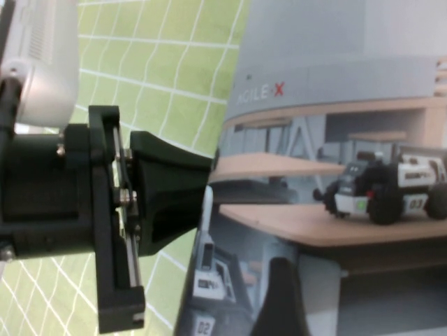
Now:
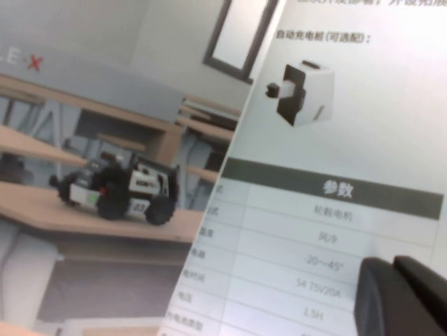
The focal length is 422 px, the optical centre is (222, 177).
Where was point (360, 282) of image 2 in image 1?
on the gripper
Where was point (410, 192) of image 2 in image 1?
out of view
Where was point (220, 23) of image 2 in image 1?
out of view
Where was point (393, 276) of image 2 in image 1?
on the gripper
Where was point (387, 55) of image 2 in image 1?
out of view
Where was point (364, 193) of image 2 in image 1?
out of view
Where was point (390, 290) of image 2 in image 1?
on the gripper
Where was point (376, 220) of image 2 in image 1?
out of view
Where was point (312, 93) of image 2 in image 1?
out of view
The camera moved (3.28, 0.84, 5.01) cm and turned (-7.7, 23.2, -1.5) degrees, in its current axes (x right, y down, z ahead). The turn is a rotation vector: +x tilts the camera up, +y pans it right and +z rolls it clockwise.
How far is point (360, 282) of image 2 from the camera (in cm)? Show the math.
Same point in image 1: it moves with the camera, so can't triangulate
Depth ~ 11.6 cm
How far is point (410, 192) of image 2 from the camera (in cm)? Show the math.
Same point in image 1: out of view, so can't triangulate
Depth ~ 14.3 cm
